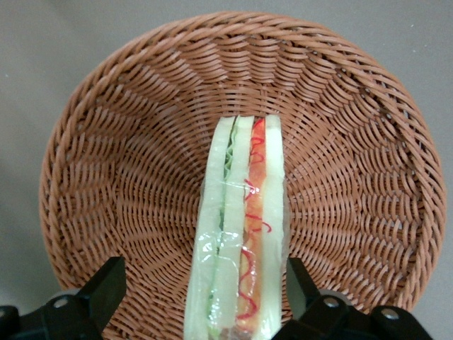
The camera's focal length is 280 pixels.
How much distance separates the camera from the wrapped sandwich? Around 14.3 centimeters.
